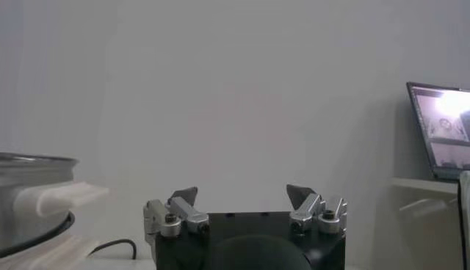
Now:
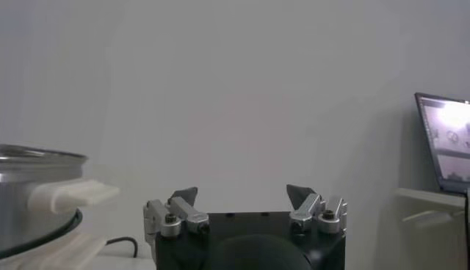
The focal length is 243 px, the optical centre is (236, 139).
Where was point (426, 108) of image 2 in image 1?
[418, 97]
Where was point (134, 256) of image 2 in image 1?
[133, 258]
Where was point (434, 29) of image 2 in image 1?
[423, 18]
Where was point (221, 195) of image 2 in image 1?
[217, 193]
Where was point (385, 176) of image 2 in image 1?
[380, 167]
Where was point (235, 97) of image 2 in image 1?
[226, 96]
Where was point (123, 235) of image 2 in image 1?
[120, 238]
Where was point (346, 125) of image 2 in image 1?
[339, 118]
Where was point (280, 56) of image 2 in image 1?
[269, 53]
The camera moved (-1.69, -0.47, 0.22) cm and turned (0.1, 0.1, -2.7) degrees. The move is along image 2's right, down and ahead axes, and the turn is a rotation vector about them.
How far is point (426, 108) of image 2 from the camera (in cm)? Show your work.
In image 1: (418, 97)
Lens distortion: small
With the camera's turn undone = (418, 97) rotated by (-0.1, -0.1, 2.7) degrees = (419, 106)
Shift in x = 419 - 426 = -7 px, too small to triangulate
Depth by eye ≈ 63.0 cm
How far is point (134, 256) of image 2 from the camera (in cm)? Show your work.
In image 1: (133, 258)
Lens distortion: small
With the camera's turn undone = (133, 258) rotated by (-0.1, -0.1, 2.7) degrees = (127, 254)
Shift in x = 127 - 134 = -7 px, too small to triangulate
Depth by eye ≈ 53.5 cm
